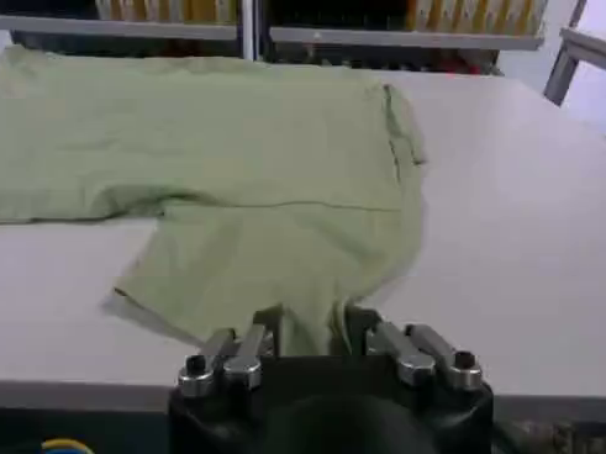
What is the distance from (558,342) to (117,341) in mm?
231

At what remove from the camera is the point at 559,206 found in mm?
321

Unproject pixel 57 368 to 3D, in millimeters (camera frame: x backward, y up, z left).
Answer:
(-192, -67, 116)

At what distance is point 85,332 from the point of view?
0.208 meters

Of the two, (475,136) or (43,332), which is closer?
(43,332)

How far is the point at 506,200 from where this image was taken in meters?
0.326

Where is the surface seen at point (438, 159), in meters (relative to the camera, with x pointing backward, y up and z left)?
(-0.376, 0.062, -0.125)

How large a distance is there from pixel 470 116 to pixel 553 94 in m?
1.013

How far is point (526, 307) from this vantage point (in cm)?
23.5

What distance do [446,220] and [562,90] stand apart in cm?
122.0

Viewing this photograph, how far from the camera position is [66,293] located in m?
0.230

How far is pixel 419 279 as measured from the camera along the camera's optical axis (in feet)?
0.820

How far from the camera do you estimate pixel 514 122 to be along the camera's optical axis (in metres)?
0.455

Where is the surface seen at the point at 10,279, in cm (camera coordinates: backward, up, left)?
(-23.6, -3.0, 17.0)

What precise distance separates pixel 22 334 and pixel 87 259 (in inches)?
2.23

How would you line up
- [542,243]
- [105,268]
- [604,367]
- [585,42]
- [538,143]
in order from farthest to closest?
[585,42] → [538,143] → [542,243] → [105,268] → [604,367]

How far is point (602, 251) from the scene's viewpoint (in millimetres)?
279

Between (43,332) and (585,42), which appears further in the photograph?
(585,42)

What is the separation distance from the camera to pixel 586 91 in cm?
208.8

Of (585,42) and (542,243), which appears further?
(585,42)

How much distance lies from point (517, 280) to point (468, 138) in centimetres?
20.8

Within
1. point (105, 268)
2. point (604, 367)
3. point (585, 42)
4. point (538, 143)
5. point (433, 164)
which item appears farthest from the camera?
point (585, 42)
